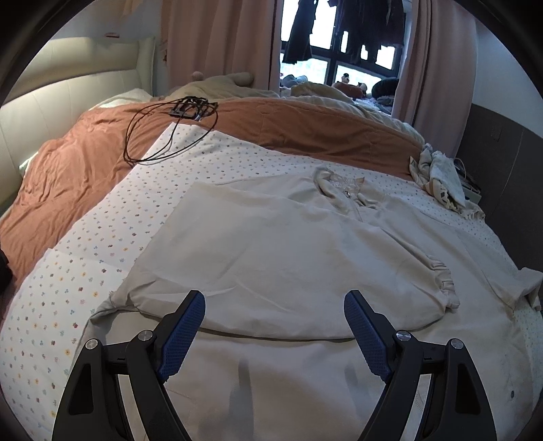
### For the log: distance between the spot at pixel (310, 79) and the spot at pixel (303, 320) (cm)?
I get 237.7 cm.

### For the log: distance between the spot at pixel (312, 249) and the spot at pixel (121, 335) (cm)?
I get 25.3 cm.

### For the log: distance between the spot at pixel (404, 326) and the spot at pixel (194, 133) (cm)?
I get 64.0 cm.

### Tell me how far into the scene the spot at pixel (312, 249) sits, measured from the camera. [cm]
Estimated at 28.0 cm.

### i need the depth for the spot at pixel (125, 128)
[cm]
The depth is 47.5 cm.

### Which of the spot at pixel (194, 133) and the spot at pixel (404, 326) is at the greater distance from the camera?
Farther: the spot at pixel (194, 133)

### Depth comparison between the spot at pixel (310, 79) and the spot at pixel (121, 335): which is farther?
The spot at pixel (310, 79), I'd say.

